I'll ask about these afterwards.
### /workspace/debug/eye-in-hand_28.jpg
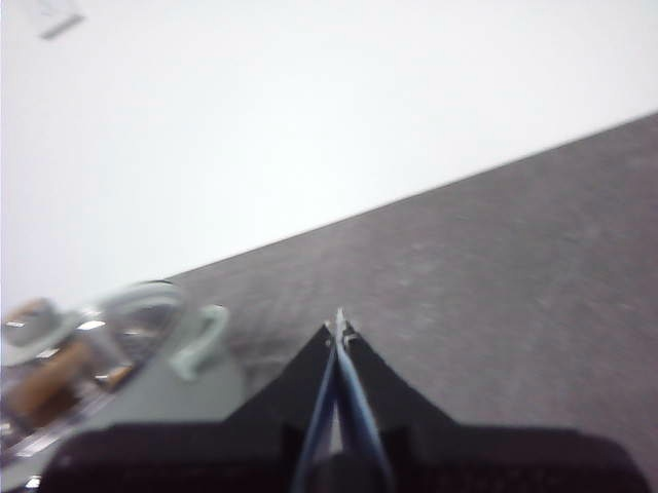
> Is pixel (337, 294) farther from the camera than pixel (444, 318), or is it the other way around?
pixel (337, 294)
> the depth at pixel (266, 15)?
about 27.2 inches
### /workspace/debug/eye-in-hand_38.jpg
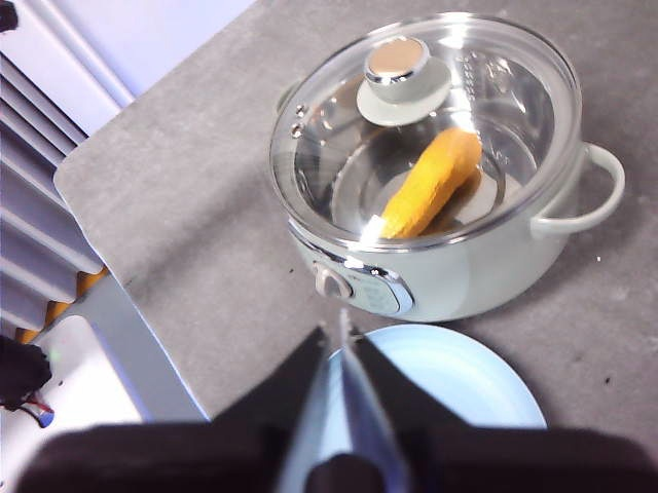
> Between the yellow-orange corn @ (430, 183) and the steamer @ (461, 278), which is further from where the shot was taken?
the yellow-orange corn
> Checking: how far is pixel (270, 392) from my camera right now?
about 3.5 inches
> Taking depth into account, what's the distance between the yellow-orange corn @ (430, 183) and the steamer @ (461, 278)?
about 3.8 inches
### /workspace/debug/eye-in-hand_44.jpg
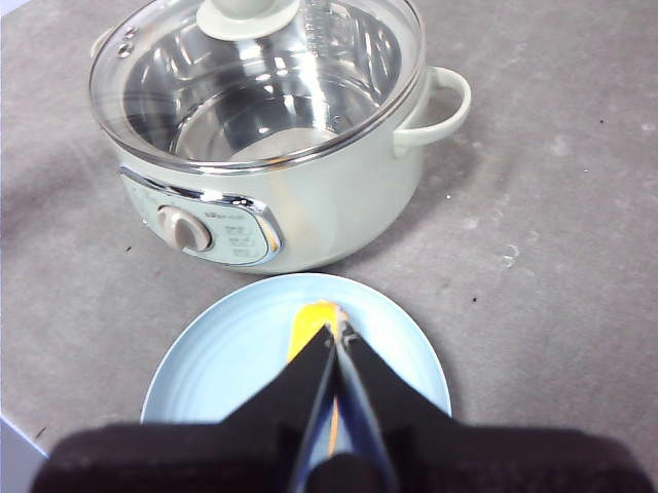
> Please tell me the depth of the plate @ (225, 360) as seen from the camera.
about 13.4 inches
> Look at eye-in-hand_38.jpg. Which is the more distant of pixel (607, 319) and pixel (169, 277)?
pixel (169, 277)
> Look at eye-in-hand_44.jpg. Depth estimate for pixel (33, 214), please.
about 17.5 inches
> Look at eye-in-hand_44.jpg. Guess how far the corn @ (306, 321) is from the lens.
about 13.2 inches
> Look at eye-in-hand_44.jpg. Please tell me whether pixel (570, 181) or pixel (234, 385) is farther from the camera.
pixel (570, 181)
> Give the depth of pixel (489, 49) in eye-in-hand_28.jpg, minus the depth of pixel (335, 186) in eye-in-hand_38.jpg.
8.0 inches
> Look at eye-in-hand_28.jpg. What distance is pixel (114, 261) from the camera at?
about 37.4 inches
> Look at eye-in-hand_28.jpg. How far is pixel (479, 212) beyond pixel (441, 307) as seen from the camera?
about 5.9 inches
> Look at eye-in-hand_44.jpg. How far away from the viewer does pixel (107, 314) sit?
about 14.9 inches
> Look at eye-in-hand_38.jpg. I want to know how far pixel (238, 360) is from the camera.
about 18.0 inches
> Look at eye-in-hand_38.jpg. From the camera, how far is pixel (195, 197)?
about 23.7 inches
